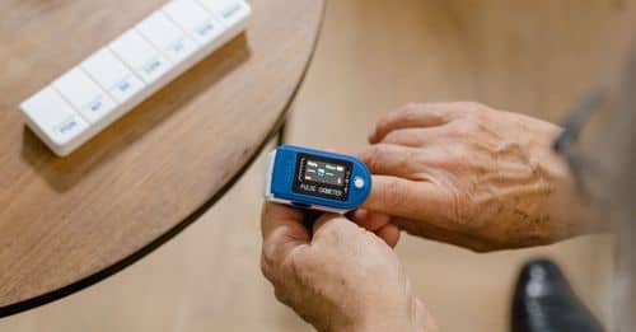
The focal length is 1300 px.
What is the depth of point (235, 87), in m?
0.722
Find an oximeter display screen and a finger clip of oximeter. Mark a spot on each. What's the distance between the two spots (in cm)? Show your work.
Oximeter display screen: pixel (322, 177), depth ≈ 70.4 cm
Finger clip of oximeter: pixel (316, 179), depth ≈ 70.1 cm
Difference in the image plane ≈ 0.4 cm
Depth difference = 70.4 - 70.1 = 0.3 cm
Straight-line distance = √(difference in the image plane² + depth difference²) = √(0.4² + 0.3²) = 0.5 cm
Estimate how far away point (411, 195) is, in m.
0.741
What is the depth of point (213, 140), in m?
0.710
